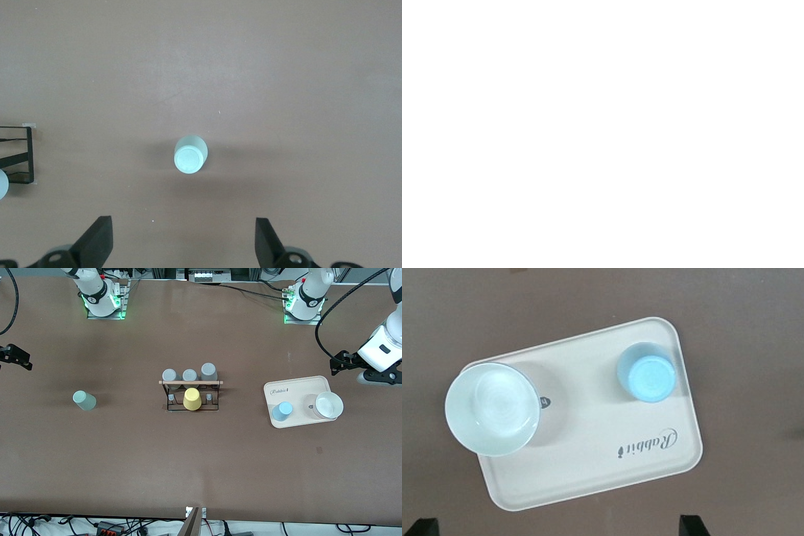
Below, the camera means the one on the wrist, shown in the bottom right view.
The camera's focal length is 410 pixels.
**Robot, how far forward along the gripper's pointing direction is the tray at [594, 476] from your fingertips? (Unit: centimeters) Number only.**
39.7

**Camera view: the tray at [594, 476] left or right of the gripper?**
right

